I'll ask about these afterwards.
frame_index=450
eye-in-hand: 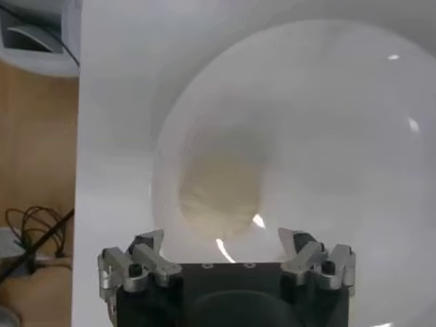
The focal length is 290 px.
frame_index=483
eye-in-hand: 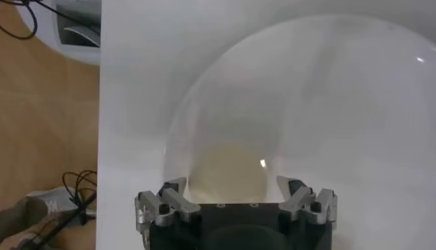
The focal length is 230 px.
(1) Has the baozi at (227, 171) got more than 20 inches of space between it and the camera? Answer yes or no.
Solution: no
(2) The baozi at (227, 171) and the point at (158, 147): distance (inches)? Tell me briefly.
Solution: Around 3.1 inches.
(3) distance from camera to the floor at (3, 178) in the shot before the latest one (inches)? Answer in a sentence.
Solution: That's 41.9 inches.
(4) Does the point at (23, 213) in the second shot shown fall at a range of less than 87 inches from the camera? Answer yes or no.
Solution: yes
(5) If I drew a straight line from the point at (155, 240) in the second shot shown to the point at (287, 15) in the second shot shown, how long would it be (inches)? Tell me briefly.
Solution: approx 8.6 inches
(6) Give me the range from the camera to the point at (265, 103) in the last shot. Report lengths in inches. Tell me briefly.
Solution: About 8.9 inches from the camera.
